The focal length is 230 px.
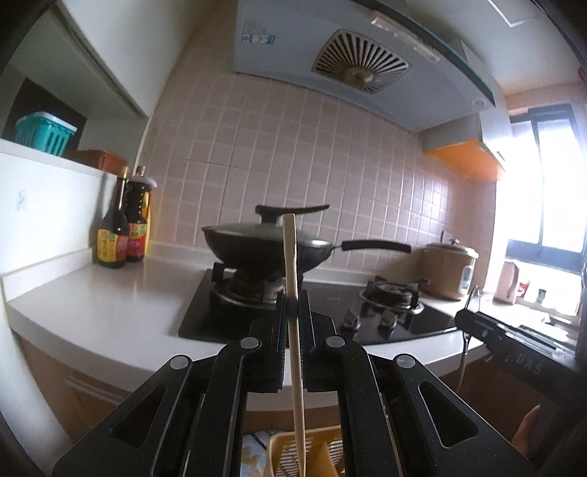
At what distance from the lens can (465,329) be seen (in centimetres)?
13.3

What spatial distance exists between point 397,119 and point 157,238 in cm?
112.4

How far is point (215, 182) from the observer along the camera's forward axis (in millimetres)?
729

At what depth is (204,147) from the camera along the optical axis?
0.70 m

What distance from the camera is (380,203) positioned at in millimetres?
902

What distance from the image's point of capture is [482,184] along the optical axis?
3.295 ft

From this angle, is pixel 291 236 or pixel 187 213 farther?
pixel 187 213

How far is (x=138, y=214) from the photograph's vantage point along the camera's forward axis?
54.3cm

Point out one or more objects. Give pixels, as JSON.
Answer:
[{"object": "chopstick", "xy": [294, 312]}]

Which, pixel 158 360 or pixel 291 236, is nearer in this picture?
pixel 291 236

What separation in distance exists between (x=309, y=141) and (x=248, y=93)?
30.8 cm

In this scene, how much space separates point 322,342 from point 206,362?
0.152 feet

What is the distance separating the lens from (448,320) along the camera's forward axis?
512 mm

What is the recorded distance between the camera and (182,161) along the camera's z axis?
2.254ft

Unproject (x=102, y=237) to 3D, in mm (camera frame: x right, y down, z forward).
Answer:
(-489, -14, 423)

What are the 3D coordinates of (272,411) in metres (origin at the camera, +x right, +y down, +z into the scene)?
(-0.027, 0.222, 0.236)

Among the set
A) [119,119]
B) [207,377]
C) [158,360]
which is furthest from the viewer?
[119,119]

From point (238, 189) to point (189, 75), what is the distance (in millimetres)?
534
